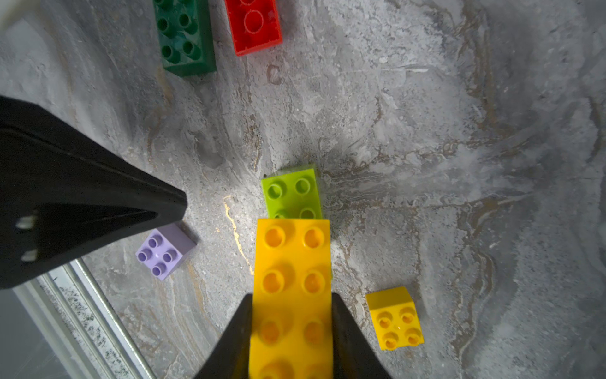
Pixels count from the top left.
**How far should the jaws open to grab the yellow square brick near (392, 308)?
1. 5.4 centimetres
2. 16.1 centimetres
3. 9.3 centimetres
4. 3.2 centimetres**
4

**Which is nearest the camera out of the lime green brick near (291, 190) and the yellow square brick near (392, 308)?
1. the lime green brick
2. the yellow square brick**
1

